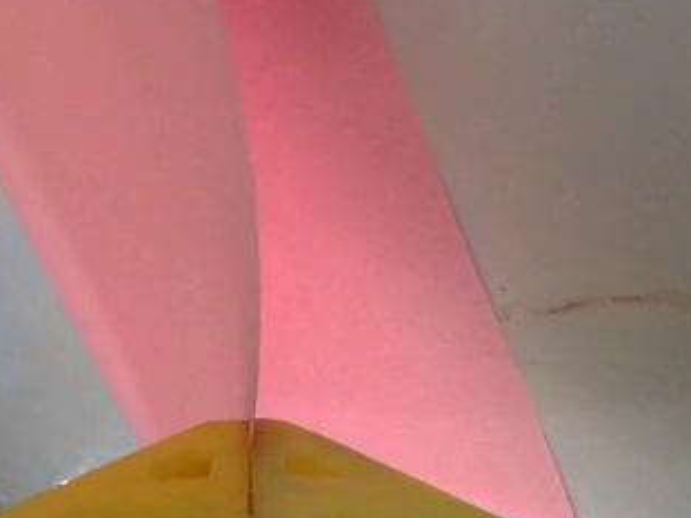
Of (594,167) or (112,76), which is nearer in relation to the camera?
(594,167)

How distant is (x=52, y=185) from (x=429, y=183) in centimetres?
8.9

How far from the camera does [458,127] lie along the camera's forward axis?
0.082 m

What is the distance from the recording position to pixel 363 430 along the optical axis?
127 millimetres

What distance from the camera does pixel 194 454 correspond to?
8.4cm

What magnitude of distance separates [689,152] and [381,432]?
0.221ft

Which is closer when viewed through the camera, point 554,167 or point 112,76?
point 554,167

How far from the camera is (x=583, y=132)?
0.241ft

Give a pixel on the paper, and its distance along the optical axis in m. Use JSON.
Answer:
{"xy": [312, 130], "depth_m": 0.095}

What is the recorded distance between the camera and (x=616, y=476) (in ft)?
0.322

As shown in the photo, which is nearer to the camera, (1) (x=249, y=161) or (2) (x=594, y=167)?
(2) (x=594, y=167)

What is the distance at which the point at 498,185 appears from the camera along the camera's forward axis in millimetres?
83

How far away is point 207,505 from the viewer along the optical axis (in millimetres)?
74

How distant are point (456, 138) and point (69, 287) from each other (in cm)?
11.7

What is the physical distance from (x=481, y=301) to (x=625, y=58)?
3.4 centimetres

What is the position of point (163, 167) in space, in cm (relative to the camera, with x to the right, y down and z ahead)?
(-2.6, -1.3, 12.2)

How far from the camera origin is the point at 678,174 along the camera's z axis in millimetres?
71

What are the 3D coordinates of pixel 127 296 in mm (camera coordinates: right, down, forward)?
(-40, 7, 158)
